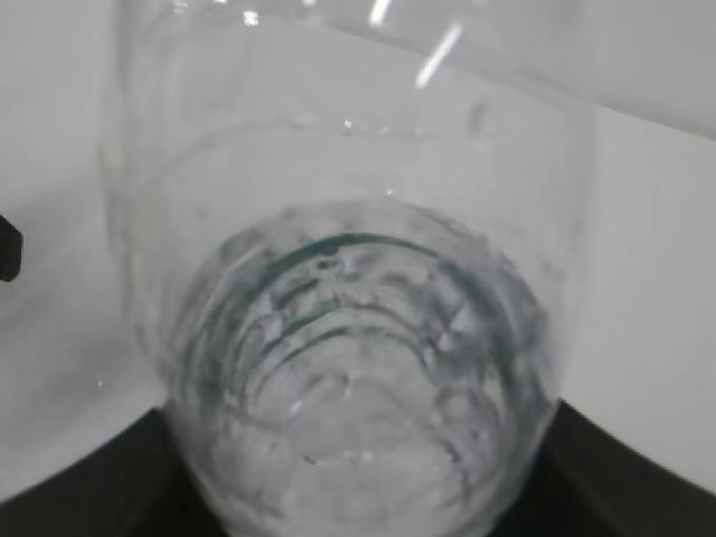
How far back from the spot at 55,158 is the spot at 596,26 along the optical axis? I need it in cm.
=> 9.9 cm
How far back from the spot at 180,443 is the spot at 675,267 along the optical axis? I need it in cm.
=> 26.1 cm
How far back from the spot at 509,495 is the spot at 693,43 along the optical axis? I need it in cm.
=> 33.8 cm
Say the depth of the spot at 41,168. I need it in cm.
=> 34.4 cm
